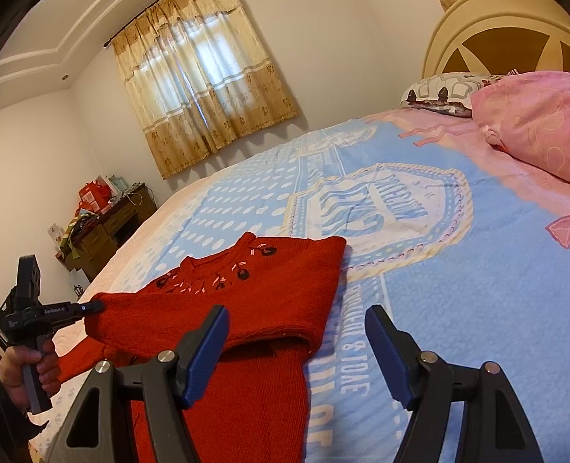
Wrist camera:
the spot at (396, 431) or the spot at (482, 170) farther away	the spot at (482, 170)
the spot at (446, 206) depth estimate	10.8 inches
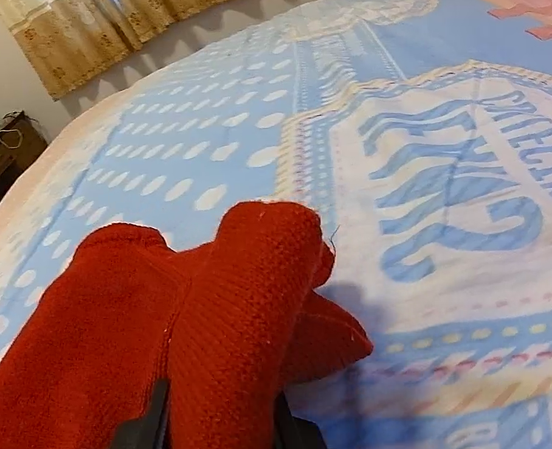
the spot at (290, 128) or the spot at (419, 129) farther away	the spot at (290, 128)
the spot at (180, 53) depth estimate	75.8 inches
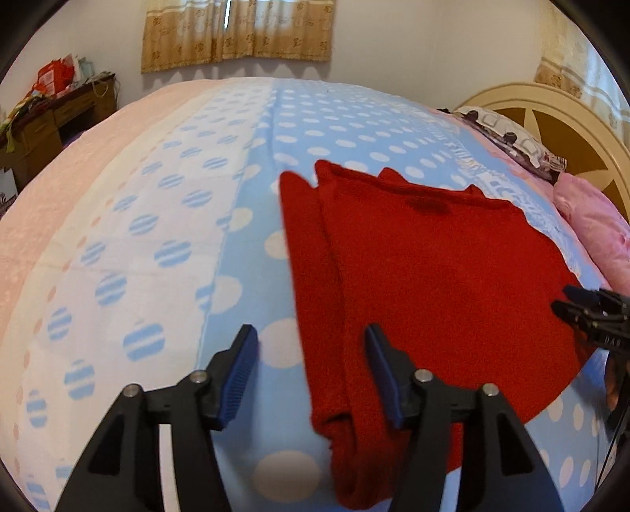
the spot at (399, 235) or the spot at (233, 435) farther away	the spot at (399, 235)
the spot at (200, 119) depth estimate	14.1 inches
